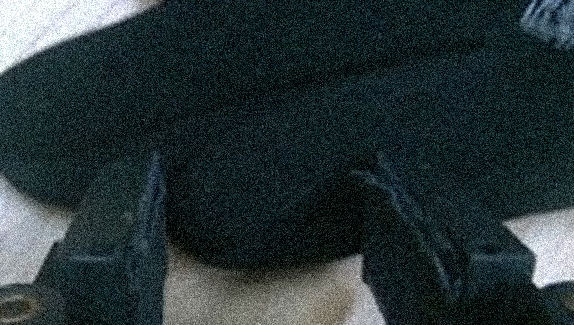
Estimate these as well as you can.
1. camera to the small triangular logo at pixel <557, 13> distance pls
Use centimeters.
Around 12 centimetres.
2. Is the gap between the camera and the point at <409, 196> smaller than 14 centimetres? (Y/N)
Y
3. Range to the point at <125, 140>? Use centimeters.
10 centimetres.
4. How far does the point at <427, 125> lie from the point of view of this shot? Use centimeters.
About 11 centimetres from the camera.
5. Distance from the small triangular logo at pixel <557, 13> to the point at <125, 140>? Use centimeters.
roughly 8 centimetres
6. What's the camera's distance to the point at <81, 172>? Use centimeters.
Looks like 10 centimetres.
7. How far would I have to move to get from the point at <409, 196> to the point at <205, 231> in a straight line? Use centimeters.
The distance is about 3 centimetres.
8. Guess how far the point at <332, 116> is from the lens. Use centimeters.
The point at <332, 116> sits about 11 centimetres away.
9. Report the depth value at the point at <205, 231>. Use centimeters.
The point at <205, 231> sits about 10 centimetres away.
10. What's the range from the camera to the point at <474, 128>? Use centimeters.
Roughly 11 centimetres from the viewpoint.
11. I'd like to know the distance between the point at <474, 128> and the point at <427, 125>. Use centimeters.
Around 1 centimetre, point to point.
